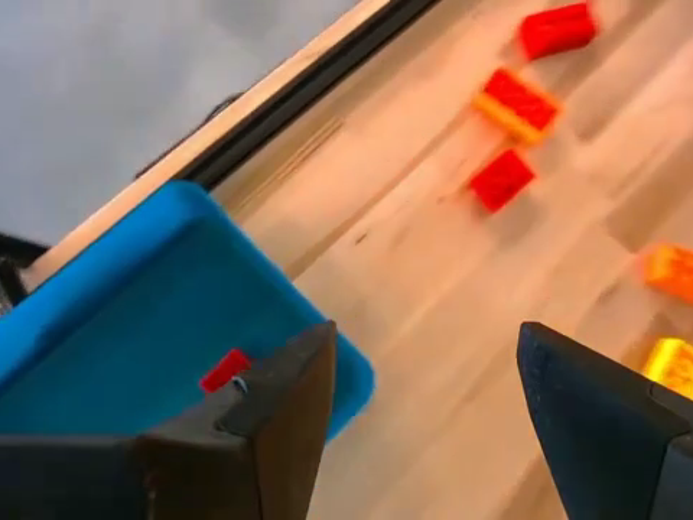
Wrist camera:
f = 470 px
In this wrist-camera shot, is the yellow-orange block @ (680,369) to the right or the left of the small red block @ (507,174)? right
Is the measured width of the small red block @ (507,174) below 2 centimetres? no
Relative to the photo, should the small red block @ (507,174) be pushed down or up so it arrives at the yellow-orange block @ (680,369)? down
